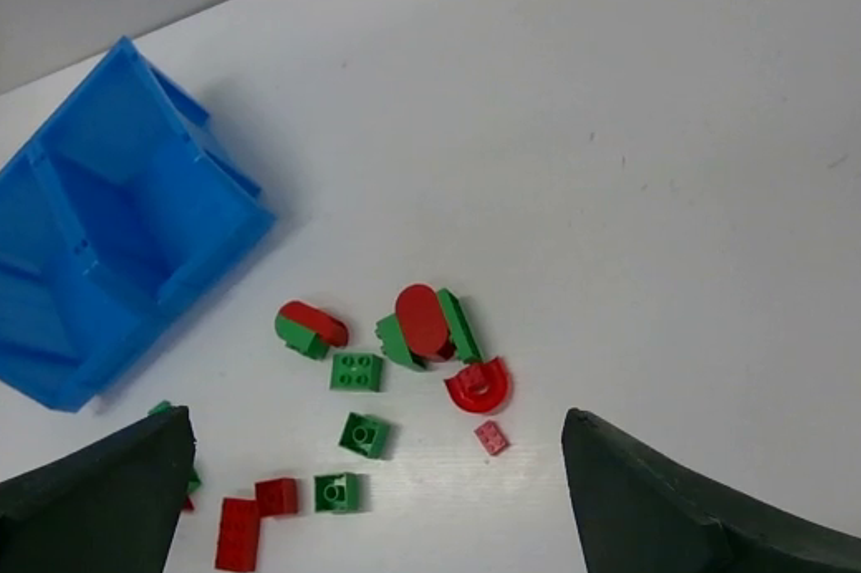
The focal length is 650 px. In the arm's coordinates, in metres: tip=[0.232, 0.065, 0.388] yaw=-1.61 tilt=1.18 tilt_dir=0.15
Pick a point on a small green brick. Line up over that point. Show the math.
Small green brick: pixel (340, 487)
Where the gripper would land: (610, 490)
Gap right in the picture ≈ -0.215 m
Gap up in the picture ≈ 0.006 m
Picture right, in the arm's axes = (cos(yaw), sin(yaw)) = (cos(-1.61), sin(-1.61)) = (-0.039, -0.999)
Picture up, in the arm's axes = (-sin(yaw), cos(yaw)) = (0.999, -0.039)
Move = gap right × picture right + gap up × picture up = -0.215 × (-0.039, -0.999) + 0.006 × (0.999, -0.039) = (0.014, 0.215) m
Target = tip + move = (0.232, 0.065) + (0.014, 0.215) = (0.246, 0.280) m
Length of the move = √(0.014² + 0.215²) = 0.215 m
Lined up before the move (within 0.02 m)? 0.215 ≥ 0.02, so no
